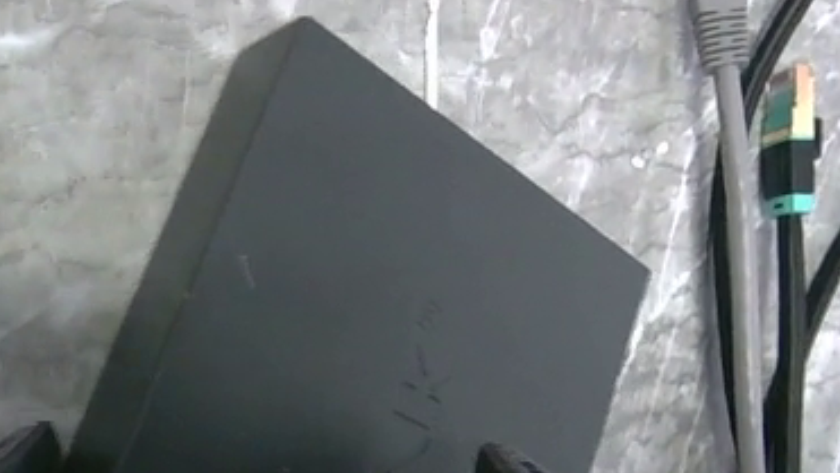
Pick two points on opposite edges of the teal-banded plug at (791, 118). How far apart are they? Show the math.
Real size ≈ 4.3 cm
Edge pixels: (791, 66), (791, 213)
Size in pixels = 213 − 66 = 147 px
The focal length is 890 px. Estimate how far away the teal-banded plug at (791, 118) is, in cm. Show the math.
Distance from the camera = focal length × real size ÷ size in pixels = 890 × 4.3 ÷ 147 = 26.0 cm
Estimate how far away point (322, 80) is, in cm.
14.8
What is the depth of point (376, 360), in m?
0.154
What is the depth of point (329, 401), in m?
0.149
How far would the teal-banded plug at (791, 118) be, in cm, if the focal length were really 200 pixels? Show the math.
Distance from the camera = focal length × real size ÷ size in pixels = 200 × 4.3 ÷ 147 = 5.9 cm
